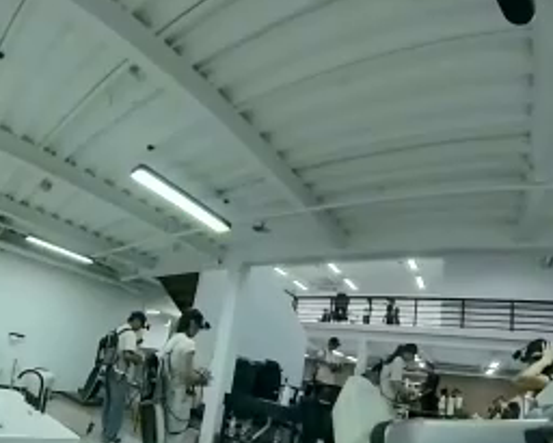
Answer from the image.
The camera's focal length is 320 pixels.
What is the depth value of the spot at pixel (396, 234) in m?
3.60

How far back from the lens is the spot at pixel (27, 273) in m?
4.41

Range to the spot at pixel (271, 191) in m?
3.44

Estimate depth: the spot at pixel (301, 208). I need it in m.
3.20

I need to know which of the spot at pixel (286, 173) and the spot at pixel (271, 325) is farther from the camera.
spot at pixel (271, 325)

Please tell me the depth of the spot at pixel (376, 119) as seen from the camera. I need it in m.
2.40

